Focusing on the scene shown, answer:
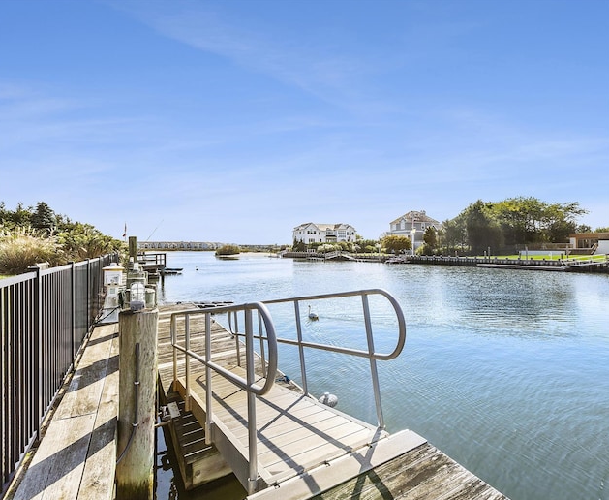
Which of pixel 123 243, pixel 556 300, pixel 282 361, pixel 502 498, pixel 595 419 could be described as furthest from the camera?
pixel 123 243

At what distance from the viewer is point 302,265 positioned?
56.7 m

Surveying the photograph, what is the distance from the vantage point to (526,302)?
735 inches

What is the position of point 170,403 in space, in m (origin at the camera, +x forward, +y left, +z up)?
(4.45, 1.68, -1.93)

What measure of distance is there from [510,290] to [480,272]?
15.0 meters

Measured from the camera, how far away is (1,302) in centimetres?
218

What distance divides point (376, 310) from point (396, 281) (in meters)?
15.4

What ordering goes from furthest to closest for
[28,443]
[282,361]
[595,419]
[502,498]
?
1. [282,361]
2. [595,419]
3. [28,443]
4. [502,498]

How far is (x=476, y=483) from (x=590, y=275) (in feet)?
131

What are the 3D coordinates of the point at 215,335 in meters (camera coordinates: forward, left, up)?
(7.85, 1.98, -1.90)

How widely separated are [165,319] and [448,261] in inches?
1936

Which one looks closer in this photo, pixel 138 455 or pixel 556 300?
pixel 138 455

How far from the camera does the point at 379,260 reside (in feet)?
200

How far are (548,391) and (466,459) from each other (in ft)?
11.5

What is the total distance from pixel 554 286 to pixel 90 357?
29328 mm

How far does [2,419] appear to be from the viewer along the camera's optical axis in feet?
7.14

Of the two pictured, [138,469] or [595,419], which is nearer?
[138,469]

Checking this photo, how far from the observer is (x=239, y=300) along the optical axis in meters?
19.5

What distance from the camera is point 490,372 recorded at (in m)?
8.30

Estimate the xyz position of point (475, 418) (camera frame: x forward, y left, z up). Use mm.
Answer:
(6098, -2944, -2889)

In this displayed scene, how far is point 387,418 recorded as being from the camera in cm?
617

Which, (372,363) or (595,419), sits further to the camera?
(595,419)

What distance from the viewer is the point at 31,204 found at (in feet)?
101
